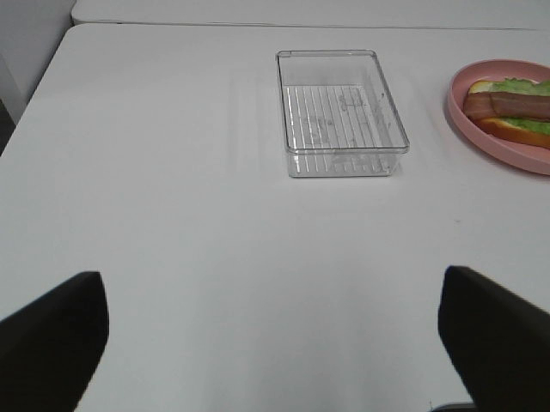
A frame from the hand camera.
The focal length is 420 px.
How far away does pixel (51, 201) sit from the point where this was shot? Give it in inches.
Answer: around 17.7 in
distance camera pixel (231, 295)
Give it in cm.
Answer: around 38.7 cm
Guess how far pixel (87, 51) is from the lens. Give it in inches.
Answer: around 24.9 in
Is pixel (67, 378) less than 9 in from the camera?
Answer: yes
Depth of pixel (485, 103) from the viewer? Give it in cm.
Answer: around 53.8 cm
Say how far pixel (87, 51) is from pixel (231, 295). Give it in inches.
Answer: around 17.8 in
